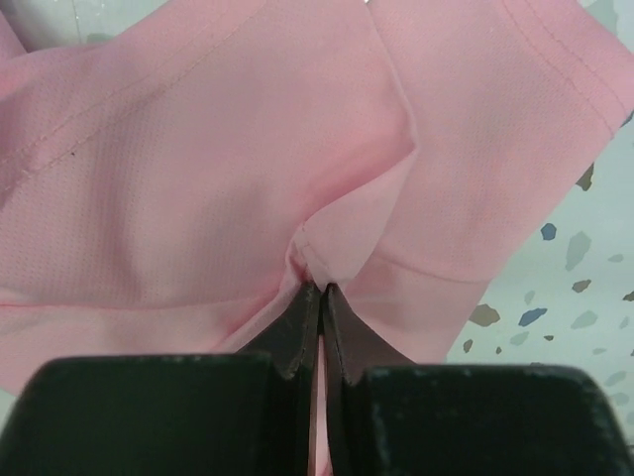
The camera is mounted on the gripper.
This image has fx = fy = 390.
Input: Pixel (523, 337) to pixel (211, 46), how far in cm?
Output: approx 20.4 cm
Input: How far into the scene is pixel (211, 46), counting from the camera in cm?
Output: Approximately 12.5 cm.
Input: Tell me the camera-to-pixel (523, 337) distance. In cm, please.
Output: 21.1 cm from the camera.
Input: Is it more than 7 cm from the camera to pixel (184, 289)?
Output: Yes
